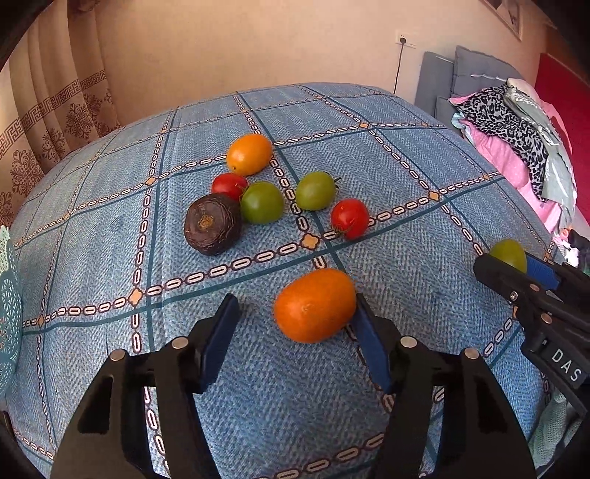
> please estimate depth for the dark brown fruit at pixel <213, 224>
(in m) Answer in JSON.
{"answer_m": 0.135}
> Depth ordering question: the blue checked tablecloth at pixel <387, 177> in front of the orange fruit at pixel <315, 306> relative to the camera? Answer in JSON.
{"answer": false}
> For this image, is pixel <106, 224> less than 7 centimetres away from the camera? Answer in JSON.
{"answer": false}
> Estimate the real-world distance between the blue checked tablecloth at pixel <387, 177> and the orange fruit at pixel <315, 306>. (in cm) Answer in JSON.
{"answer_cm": 15.3}
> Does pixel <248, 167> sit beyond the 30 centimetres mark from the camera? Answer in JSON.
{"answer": false}
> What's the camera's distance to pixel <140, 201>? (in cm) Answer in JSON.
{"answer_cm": 17.6}
